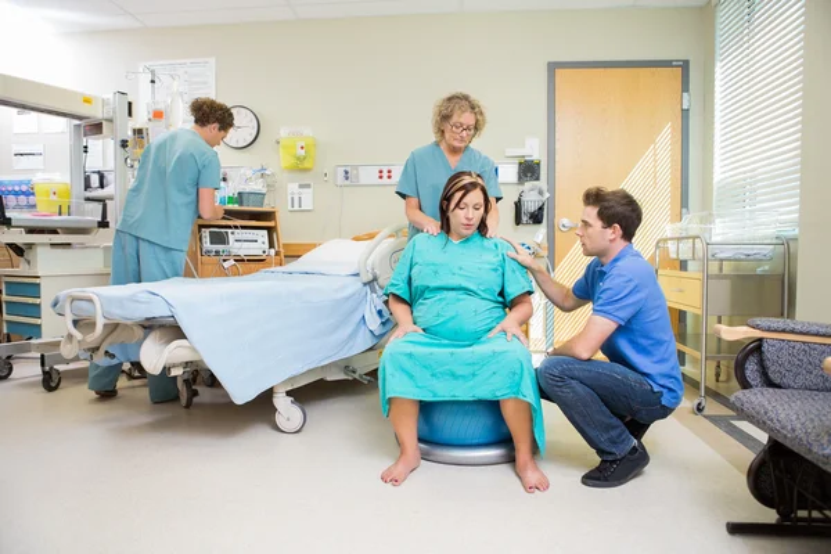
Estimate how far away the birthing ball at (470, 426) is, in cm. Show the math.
Edges: (418, 426), (506, 424)
True span: about 31.1 cm
Span in pixels = sqrt((506 - 418)^2 + (426 - 424)^2) = 88 px
Focal length: about 570 px
Depth = focal length * true span / span in pixels = 570 * 31.1 / 88 = 201.4 cm
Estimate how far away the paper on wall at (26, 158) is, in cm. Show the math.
Edges: (12, 157), (44, 157)
True span: about 25.3 cm
Span in pixels = 44 - 12 = 32 px
Depth = focal length * true span / span in pixels = 570 * 25.3 / 32 = 450.7 cm
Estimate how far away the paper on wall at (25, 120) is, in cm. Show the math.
Edges: (12, 121), (38, 121)
True span: about 20.0 cm
Span in pixels = 38 - 12 = 26 px
Depth = focal length * true span / span in pixels = 570 * 20.0 / 26 = 438.5 cm
